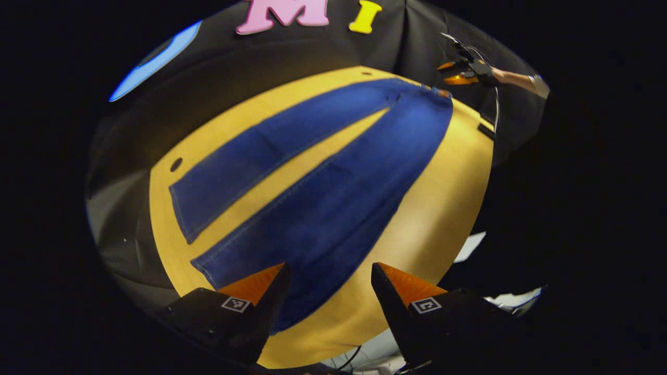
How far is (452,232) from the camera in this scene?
8.12 inches

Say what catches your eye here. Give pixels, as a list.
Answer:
- yellow table [443, 209]
- waist [438, 97]

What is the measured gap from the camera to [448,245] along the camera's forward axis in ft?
0.642

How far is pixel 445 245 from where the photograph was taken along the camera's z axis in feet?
0.644
